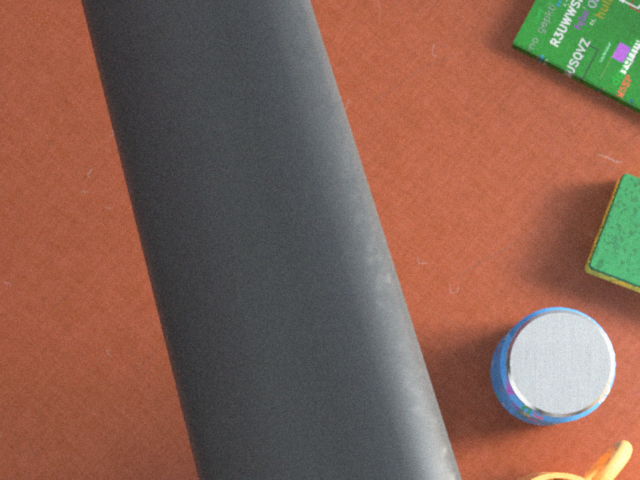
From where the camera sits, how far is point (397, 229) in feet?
4.493

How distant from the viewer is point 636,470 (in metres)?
1.349

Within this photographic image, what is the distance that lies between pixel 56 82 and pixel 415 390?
0.857 meters

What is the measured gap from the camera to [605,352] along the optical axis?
1.232m

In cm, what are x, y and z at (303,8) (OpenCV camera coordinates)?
(-0.5, -7.1, 63.7)

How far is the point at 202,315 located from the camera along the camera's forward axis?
0.574 meters

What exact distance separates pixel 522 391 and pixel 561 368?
2.7 centimetres

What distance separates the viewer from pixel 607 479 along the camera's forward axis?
4.119 ft

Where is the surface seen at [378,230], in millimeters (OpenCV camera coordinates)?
(17, -3, 604)

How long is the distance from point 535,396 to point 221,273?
2.226ft

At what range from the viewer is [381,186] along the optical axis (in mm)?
1373

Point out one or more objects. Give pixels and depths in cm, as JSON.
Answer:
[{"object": "jar", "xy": [553, 367], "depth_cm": 123.2}]

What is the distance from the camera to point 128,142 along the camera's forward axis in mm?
618

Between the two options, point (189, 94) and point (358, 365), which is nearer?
point (358, 365)

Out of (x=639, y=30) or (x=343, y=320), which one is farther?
(x=639, y=30)

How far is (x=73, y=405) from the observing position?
4.470ft

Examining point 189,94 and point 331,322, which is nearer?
point 331,322

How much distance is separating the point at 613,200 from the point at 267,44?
754mm
